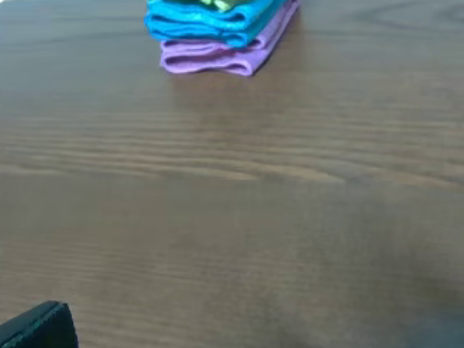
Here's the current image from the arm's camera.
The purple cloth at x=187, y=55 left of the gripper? Yes.
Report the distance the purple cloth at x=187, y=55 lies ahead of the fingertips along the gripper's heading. 37.9 cm.
